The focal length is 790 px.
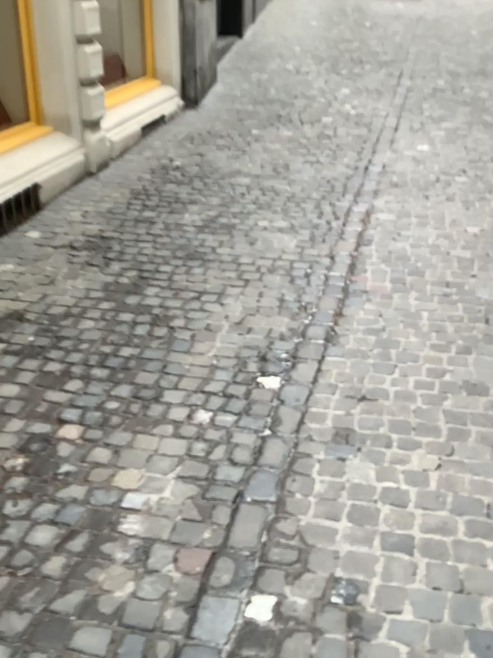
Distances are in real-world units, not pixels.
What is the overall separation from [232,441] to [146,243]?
1937 millimetres

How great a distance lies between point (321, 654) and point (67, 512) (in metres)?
0.91

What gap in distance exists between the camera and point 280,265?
4148 mm

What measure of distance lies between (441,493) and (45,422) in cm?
141

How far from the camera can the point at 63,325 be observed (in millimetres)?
3568

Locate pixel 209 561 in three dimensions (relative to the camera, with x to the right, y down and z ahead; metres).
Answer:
(-0.10, 0.65, 2.25)

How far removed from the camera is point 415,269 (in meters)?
4.06

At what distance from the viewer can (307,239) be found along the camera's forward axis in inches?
174

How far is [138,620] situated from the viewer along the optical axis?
2.06 m

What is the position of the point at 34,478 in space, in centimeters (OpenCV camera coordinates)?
(-69, 48, 258)

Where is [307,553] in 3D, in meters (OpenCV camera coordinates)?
(0.17, 0.64, 2.26)

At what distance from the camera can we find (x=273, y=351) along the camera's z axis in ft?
11.0

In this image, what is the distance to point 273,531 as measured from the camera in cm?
236

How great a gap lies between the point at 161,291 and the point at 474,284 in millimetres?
1555

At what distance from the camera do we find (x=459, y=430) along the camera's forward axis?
2787 mm

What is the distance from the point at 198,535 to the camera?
7.69 ft
